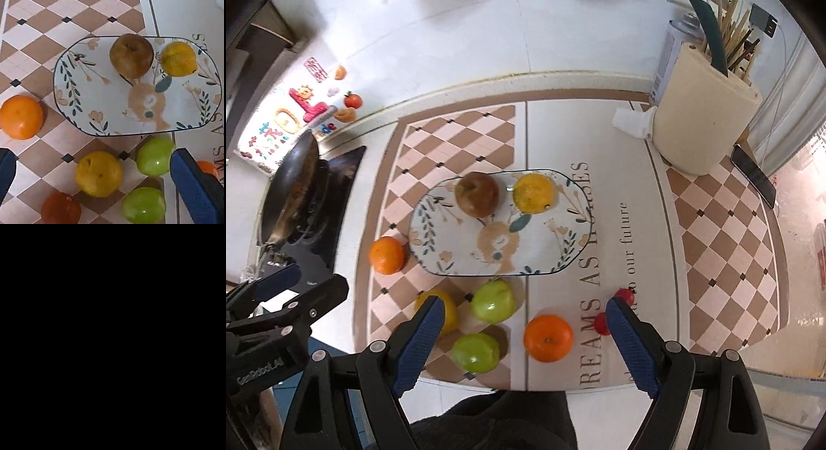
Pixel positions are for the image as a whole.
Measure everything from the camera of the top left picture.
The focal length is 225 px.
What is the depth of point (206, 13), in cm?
42.9
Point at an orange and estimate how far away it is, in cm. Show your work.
Position in the image: (21, 117)
Edge pixels: (4, 101), (38, 132)
Apparent span = √((38 − 4)² + (132 − 101)²) = 46 px
Physical span ≈ 6.4 cm
Distance = focal length × physical span / apparent span = 225 × 6.4 / 46 = 31.3 cm
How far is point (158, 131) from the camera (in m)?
0.313
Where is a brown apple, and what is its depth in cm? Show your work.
Position in the image: (131, 55)
Edge pixels: (114, 41), (148, 69)
Apparent span = √((148 − 114)² + (69 − 41)²) = 44 px
Physical span ≈ 6.4 cm
Distance = focal length × physical span / apparent span = 225 × 6.4 / 44 = 32.7 cm
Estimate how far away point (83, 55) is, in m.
0.360
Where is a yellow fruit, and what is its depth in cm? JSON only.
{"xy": [179, 58], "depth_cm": 32.1}
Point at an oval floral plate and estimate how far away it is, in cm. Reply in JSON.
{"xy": [109, 122], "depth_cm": 33.1}
